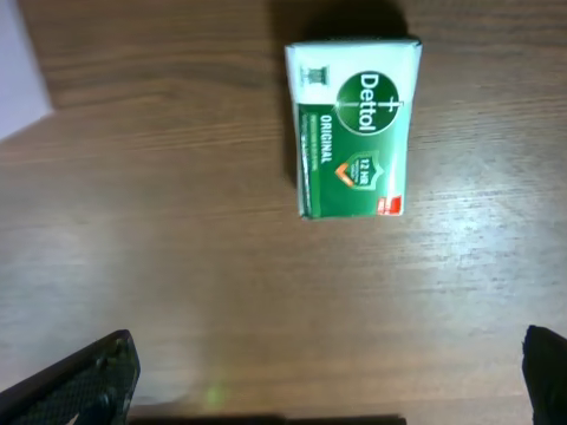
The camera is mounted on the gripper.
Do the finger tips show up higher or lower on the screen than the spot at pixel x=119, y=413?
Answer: higher
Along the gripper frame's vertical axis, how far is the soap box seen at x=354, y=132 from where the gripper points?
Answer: 32 mm up
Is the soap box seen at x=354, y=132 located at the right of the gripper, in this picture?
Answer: yes
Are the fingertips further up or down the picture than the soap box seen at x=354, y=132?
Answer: down
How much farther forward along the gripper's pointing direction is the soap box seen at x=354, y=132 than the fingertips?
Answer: about 97 mm
